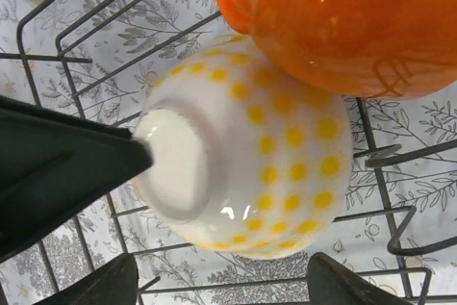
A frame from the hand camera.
- the cream dotted bowl located at (244, 131) lateral offset: 0.01 meters right
- L/R offset to the bright orange bowl located at (371, 35): 0.04 meters right
- camera depth of the bright orange bowl located at (371, 35): 0.11 meters
